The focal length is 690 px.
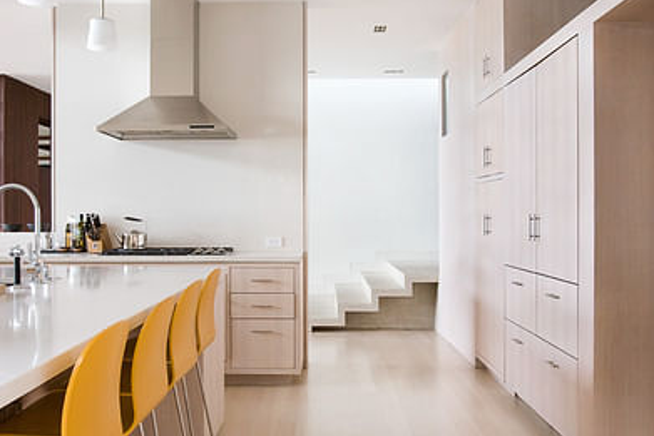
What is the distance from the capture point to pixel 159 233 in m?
5.07

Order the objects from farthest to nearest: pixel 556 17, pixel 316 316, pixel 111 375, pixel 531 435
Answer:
pixel 316 316 → pixel 556 17 → pixel 531 435 → pixel 111 375

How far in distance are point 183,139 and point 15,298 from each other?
2.88 m

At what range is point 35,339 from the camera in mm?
1539

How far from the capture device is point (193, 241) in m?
5.08

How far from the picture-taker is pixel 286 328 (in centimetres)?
456

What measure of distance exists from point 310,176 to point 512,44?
3.84 metres

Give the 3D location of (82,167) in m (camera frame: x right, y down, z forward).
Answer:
(-1.80, -0.37, 5.07)

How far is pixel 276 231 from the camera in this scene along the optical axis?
16.6 feet

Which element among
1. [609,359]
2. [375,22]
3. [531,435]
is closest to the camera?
[609,359]

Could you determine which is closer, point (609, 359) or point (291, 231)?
point (609, 359)

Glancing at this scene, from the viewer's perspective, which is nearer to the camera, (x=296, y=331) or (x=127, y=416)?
(x=127, y=416)

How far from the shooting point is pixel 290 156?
5058 millimetres

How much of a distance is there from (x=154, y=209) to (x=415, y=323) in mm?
2988

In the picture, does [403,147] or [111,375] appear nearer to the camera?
[111,375]

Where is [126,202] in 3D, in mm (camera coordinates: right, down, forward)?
(-1481, -111, 5073)

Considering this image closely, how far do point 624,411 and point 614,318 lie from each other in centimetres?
39

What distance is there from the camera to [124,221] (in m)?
5.07

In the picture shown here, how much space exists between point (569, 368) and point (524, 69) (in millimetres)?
1623

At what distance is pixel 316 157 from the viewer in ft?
25.7

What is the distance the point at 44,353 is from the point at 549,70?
9.09 feet

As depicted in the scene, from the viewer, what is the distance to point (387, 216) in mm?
7839

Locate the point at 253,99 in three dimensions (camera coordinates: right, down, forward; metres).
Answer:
(-0.54, -0.87, 5.04)
